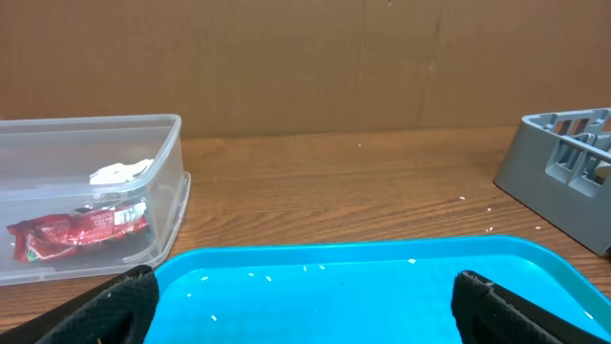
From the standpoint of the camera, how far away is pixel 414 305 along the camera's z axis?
11.04 inches

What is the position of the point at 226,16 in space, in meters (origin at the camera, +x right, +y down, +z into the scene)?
(-0.129, -0.254, 0.502)

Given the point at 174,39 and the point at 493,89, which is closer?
the point at 174,39

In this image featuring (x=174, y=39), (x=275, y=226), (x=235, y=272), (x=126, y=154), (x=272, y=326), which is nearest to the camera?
(x=272, y=326)

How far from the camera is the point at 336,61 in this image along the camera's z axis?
0.56 metres

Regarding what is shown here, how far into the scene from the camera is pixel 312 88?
579 millimetres

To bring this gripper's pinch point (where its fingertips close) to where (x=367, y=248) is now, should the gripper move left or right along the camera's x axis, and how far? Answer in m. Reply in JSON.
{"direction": "right", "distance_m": 0.065}

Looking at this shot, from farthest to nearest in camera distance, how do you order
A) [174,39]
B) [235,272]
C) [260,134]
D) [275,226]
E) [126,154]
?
[260,134] > [174,39] > [126,154] > [275,226] > [235,272]

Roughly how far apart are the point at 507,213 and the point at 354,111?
320 millimetres

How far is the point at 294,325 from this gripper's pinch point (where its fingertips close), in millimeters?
191

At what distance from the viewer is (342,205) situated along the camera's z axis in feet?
1.36

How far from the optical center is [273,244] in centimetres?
34.9

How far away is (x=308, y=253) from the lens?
0.32 m

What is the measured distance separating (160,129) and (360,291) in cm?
31.1

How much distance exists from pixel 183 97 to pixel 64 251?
1.111 ft

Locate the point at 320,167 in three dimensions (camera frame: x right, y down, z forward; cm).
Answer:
(2.3, -0.9, 50.3)

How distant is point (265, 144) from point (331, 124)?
0.14 m

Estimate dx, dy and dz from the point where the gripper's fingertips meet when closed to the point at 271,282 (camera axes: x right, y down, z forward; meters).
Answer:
(-0.032, 0.072, 0.205)

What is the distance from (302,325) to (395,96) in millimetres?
482

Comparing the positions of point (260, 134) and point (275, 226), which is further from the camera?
point (260, 134)

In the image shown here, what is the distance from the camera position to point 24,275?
289mm

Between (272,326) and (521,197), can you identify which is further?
(521,197)

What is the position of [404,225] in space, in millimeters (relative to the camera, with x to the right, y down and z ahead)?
(121, 64, 383)

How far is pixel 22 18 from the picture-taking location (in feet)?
1.53

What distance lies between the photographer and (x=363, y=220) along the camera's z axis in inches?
15.32

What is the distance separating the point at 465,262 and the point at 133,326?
0.33 metres

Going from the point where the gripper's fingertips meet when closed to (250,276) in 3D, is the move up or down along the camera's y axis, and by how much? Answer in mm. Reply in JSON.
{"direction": "down", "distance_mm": 68}
